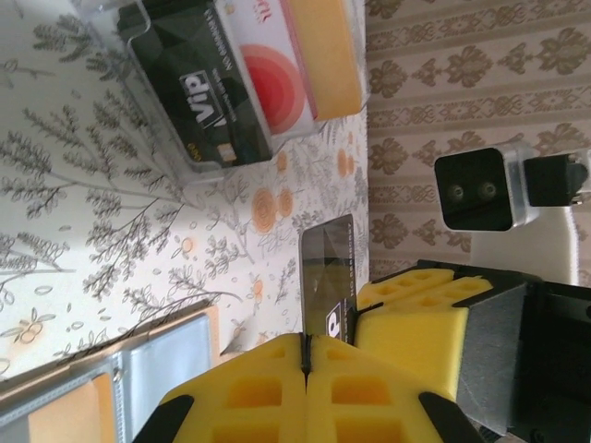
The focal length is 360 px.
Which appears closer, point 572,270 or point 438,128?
point 572,270

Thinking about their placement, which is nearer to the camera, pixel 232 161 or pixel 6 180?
pixel 6 180

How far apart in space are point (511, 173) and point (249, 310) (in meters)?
0.212

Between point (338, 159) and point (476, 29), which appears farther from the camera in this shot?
point (476, 29)

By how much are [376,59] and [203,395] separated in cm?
70.4

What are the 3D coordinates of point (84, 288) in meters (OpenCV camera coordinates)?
(-0.100, 0.031, 0.166)

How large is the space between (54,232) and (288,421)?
0.478 ft

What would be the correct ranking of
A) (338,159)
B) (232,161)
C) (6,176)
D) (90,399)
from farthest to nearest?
(338,159) > (232,161) > (90,399) > (6,176)

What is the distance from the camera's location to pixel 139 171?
19.3 centimetres

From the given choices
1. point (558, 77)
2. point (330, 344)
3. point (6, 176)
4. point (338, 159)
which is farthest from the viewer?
point (558, 77)

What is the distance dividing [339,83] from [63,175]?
14.8cm

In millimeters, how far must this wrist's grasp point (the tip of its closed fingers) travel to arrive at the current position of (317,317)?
13

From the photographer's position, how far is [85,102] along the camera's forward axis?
16.6 cm

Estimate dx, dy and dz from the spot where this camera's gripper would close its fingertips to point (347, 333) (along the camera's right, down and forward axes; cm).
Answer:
(1.5, 0.5, 3.3)

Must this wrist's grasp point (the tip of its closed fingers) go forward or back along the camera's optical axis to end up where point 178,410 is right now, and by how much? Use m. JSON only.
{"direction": "back", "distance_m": 0.036}

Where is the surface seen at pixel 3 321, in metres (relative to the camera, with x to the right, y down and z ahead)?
(-0.114, 0.038, 0.137)

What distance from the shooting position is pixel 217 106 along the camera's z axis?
0.194m

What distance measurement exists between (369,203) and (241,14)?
0.546m

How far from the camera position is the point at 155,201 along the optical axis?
8.02 inches

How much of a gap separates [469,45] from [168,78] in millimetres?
581

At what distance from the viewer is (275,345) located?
0.083 m

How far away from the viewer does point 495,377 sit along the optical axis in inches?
5.32

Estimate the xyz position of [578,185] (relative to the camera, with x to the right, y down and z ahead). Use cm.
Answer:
(12.7, -1.6, 16.1)

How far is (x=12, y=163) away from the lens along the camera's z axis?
0.457ft

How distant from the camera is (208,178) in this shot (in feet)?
0.752

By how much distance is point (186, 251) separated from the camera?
0.228m

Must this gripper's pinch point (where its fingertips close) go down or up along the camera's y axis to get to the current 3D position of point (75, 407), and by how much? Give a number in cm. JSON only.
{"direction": "down", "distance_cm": 4.5}
